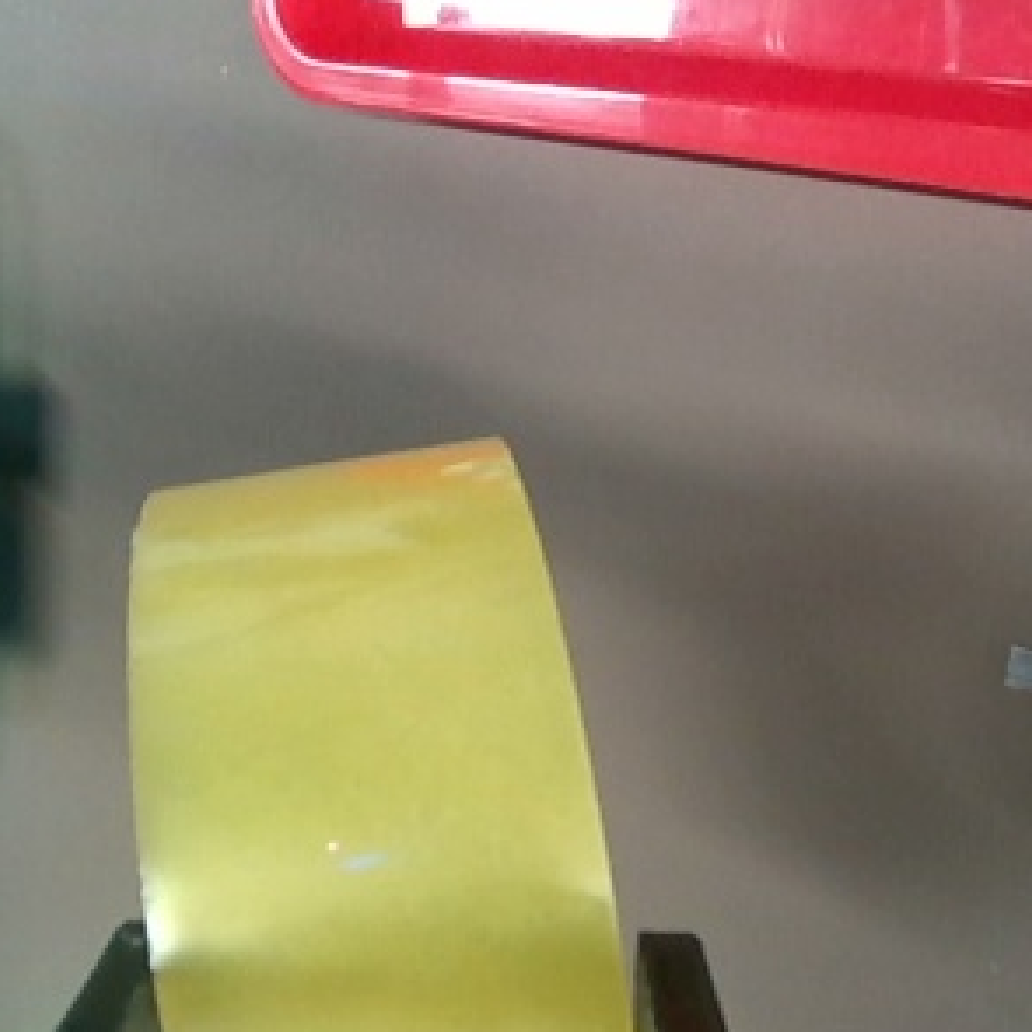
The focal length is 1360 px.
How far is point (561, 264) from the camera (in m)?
0.406
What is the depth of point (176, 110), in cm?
50.8
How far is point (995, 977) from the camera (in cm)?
35.4
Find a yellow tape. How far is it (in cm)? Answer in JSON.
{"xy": [397, 1009], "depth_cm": 13.4}
